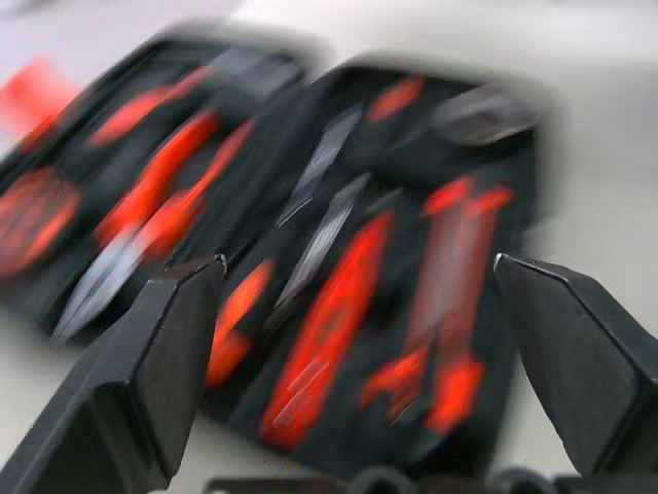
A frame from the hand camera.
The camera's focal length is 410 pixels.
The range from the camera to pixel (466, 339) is 16.9 cm.
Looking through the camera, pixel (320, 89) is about 25.5 cm away.
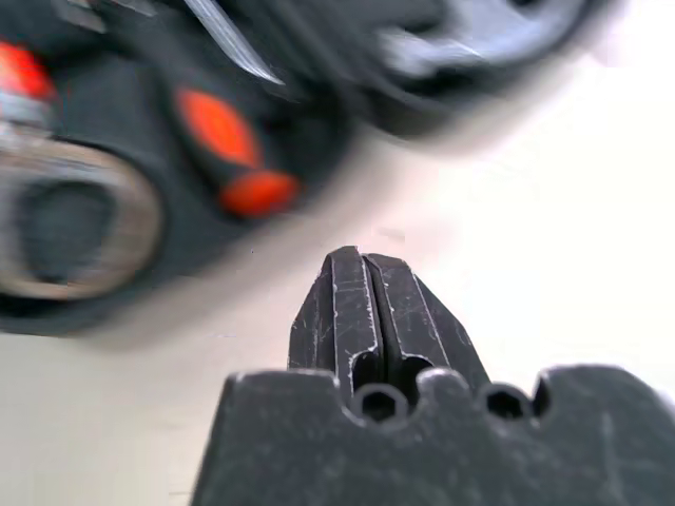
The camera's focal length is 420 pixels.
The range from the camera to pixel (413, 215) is 17.4 cm.
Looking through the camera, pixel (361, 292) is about 7.6 cm away.
